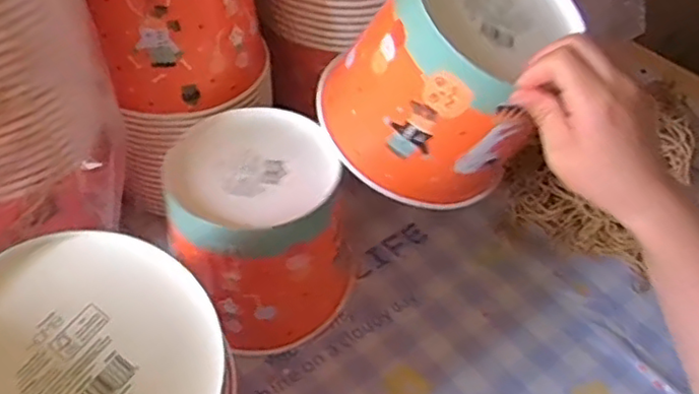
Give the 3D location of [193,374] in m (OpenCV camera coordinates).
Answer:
(-0.076, 0.086, 0.314)

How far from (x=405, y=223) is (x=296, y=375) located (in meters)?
0.19

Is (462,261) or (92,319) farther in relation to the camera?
(462,261)

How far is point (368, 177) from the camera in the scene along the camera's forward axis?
0.49 m

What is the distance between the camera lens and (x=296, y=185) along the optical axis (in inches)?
19.28

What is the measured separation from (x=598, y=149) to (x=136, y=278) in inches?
10.35

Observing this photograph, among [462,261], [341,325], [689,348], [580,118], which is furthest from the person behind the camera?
[462,261]

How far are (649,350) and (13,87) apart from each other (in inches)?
20.83

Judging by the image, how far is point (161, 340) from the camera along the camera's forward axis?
318 millimetres

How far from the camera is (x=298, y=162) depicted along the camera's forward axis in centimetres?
50.1

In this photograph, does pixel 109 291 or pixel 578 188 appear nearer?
pixel 109 291

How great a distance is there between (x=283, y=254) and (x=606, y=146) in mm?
230

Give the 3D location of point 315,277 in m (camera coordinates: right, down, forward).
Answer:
(-0.027, 0.063, 0.505)

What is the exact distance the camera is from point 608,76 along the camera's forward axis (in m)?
0.37

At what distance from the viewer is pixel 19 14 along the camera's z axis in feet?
1.28

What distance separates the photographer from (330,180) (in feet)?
1.60

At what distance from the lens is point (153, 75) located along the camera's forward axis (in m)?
0.51

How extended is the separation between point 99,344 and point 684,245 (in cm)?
32.8

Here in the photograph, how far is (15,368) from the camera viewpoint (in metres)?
0.30

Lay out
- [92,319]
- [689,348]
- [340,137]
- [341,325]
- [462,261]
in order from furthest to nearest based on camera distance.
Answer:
[462,261] → [341,325] → [340,137] → [689,348] → [92,319]

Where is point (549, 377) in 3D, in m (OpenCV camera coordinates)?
(0.165, 0.149, 0.535)

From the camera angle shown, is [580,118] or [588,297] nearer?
[580,118]

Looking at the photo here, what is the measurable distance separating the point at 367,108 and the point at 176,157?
15.4 centimetres
